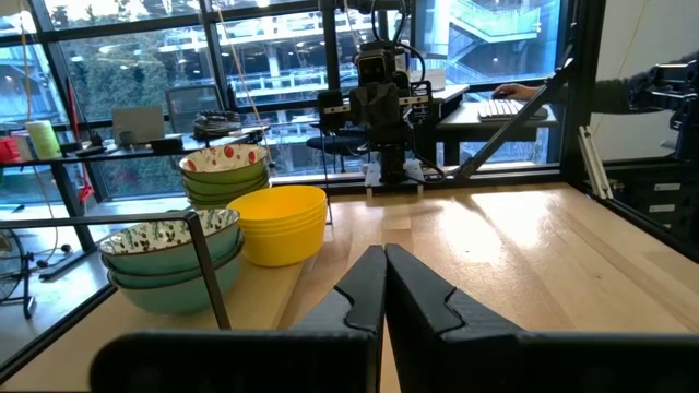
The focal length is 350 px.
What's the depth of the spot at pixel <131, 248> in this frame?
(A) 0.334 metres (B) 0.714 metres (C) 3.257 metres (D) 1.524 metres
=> (A)
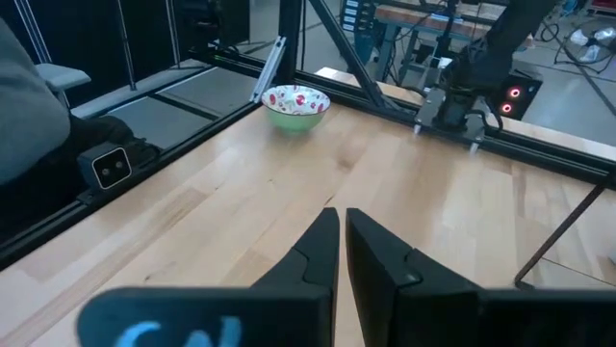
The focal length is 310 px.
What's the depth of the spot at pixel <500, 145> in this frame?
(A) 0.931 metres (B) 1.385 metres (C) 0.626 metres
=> (C)
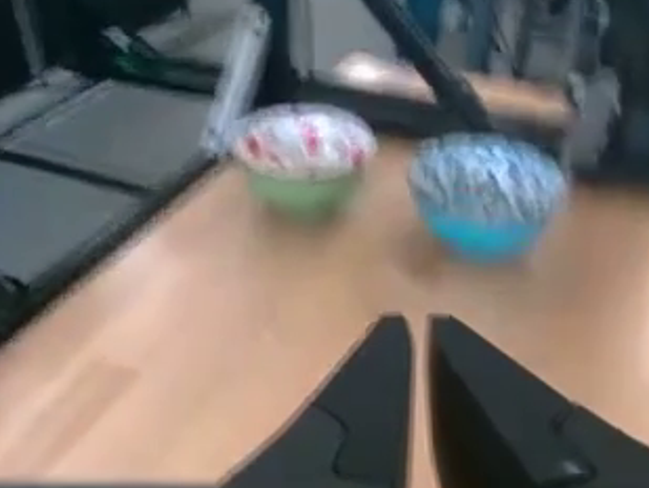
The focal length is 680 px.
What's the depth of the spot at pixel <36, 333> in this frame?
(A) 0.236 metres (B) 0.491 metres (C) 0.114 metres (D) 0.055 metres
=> (B)
